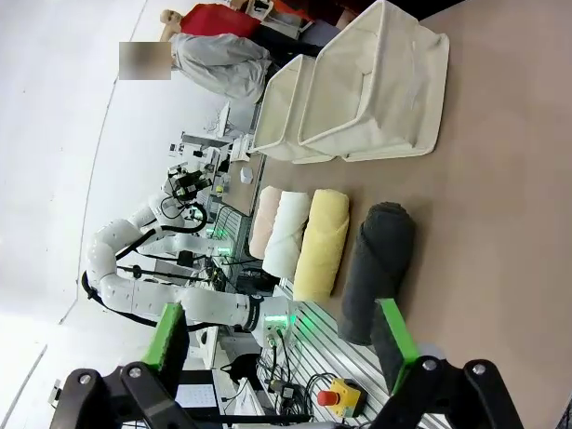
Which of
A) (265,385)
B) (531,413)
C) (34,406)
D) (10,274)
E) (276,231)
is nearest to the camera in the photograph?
(531,413)

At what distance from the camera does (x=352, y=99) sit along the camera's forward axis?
0.71m

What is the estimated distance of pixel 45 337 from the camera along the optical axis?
3.11 m

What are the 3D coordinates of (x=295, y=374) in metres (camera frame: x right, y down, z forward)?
(0.030, 0.519, 1.013)

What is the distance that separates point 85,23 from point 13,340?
14.294ft

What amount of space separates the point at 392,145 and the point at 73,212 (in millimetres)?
4908

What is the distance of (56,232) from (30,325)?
1444 mm

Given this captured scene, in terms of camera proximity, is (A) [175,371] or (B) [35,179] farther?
(B) [35,179]

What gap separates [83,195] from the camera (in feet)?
13.87

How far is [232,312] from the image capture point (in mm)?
1067

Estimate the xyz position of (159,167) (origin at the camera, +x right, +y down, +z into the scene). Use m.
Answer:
(-1.807, -0.670, 4.573)

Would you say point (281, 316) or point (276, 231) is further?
point (281, 316)

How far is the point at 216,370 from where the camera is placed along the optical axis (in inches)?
85.15

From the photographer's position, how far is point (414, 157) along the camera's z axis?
511 millimetres

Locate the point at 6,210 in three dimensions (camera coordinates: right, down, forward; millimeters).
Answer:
(-4093, -78, 3735)

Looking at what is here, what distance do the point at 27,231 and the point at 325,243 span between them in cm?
506.2

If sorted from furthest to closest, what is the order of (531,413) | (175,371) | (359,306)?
1. (359,306)
2. (531,413)
3. (175,371)

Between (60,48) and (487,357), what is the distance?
5.51m

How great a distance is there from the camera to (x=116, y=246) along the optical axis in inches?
40.91

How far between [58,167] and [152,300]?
425.0 cm

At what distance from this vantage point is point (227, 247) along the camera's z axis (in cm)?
220.8

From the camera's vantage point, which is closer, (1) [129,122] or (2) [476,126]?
(2) [476,126]

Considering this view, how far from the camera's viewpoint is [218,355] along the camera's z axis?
2.25 m
